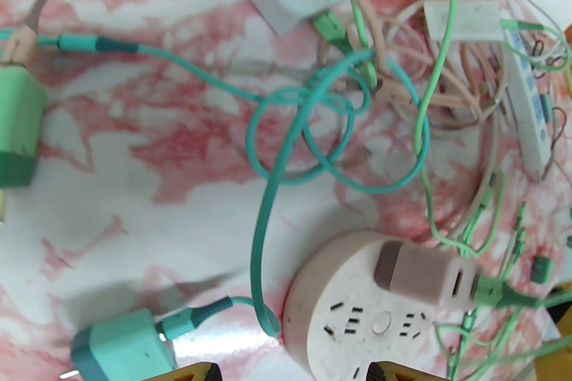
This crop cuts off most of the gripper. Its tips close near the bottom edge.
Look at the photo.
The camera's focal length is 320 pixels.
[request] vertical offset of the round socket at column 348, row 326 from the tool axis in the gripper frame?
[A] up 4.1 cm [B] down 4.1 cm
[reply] B
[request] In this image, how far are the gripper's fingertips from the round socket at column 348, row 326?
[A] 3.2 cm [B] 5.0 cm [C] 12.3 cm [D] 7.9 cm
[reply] D
